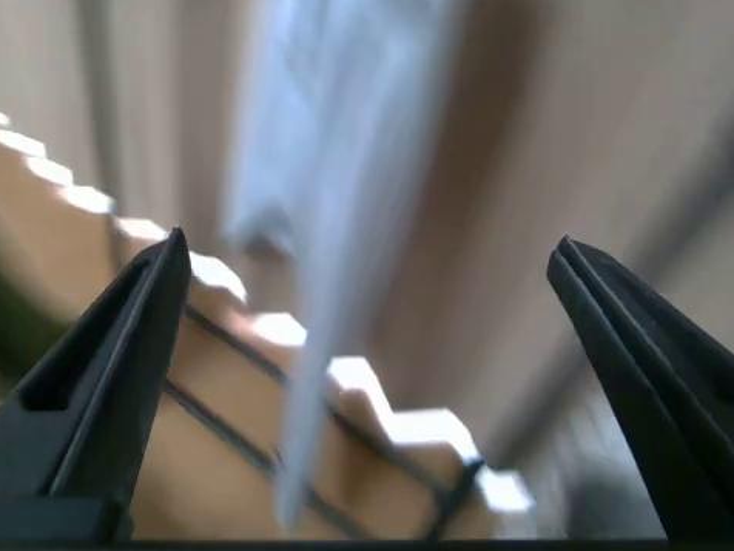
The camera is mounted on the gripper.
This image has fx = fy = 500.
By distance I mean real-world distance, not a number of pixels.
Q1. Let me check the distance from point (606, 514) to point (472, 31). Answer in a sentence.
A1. The real-world distance between point (606, 514) and point (472, 31) is approximately 63.5 cm.

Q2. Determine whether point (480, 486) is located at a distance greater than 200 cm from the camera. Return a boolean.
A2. False

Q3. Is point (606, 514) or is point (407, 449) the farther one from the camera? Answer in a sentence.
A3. Given point (606, 514) and point (407, 449), the farther one from the lens is point (407, 449).

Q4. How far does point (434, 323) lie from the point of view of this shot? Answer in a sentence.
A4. By my estimate, point (434, 323) is 85.2 cm from the camera.

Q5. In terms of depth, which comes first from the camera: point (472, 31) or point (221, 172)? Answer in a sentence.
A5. Of the two, point (472, 31) and point (221, 172), the one nearest the camera is point (472, 31).

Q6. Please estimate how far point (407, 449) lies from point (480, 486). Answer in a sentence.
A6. The Euclidean distance from point (407, 449) to point (480, 486) measures 14.0 cm.

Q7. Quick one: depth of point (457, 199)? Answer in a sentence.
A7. By my estimate, point (457, 199) is 70.3 cm from the camera.

